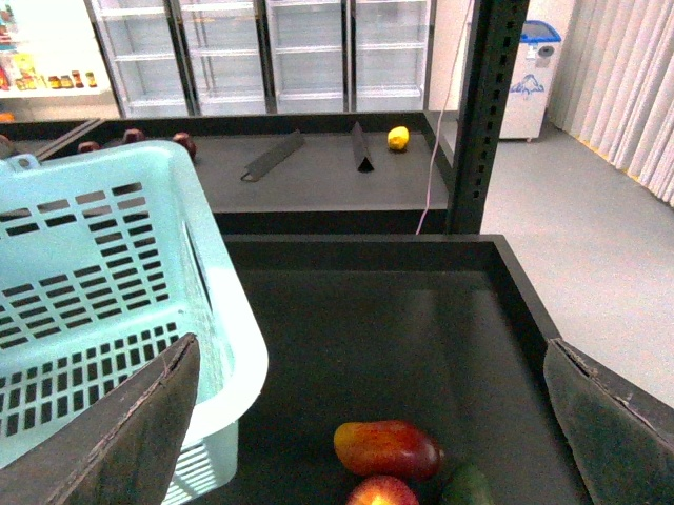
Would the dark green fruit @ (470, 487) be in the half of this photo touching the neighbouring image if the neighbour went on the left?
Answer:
No.
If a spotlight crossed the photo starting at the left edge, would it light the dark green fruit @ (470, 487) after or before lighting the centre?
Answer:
After.
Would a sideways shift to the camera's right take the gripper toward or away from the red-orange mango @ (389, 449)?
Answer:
Toward.
